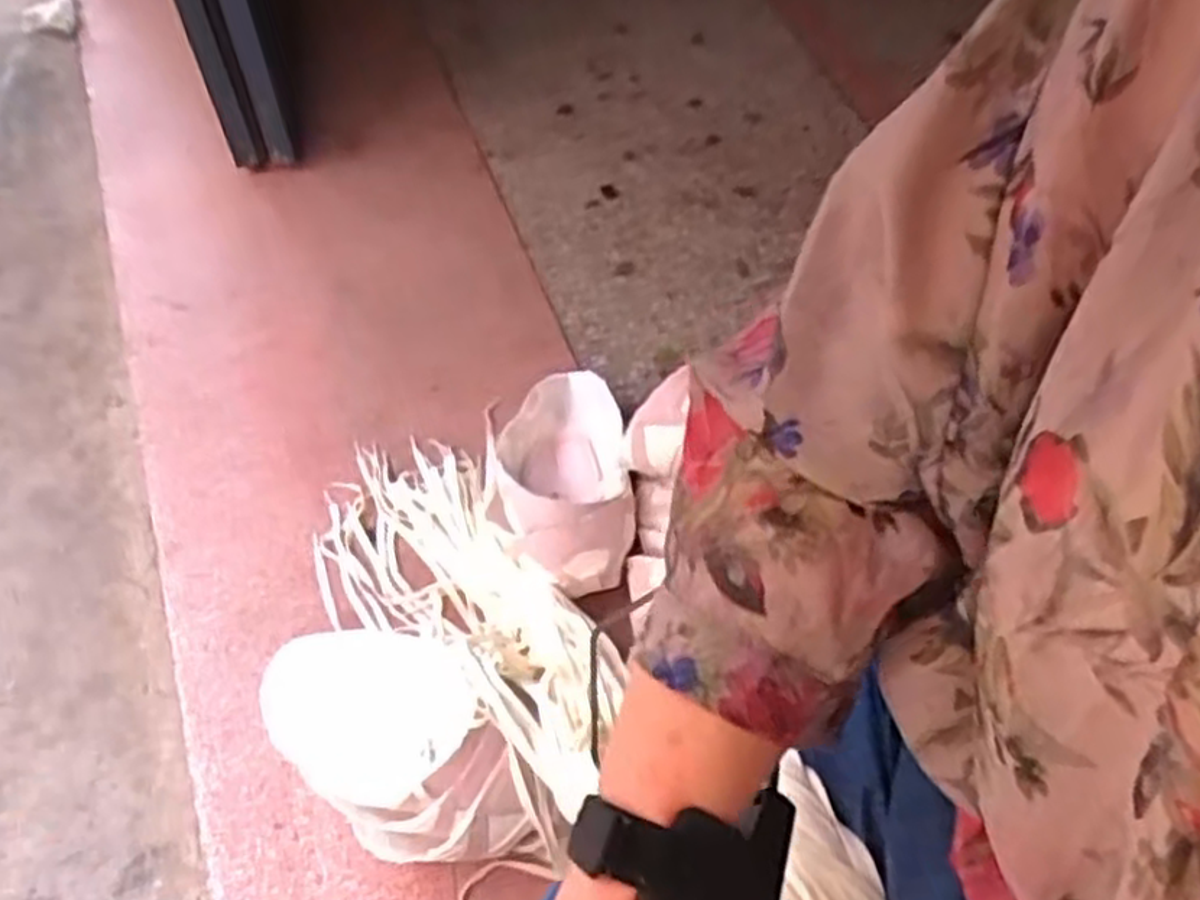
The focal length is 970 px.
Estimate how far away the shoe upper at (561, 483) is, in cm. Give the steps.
Opposite edges: (548, 375), (580, 598)
Actual span ≈ 24.2 cm
Apparent span = sqrt((580 - 548)^2 + (598 - 375)^2) = 225 px
Depth = focal length * actual span / apparent span = 970 * 24.2 / 225 = 104.3 cm
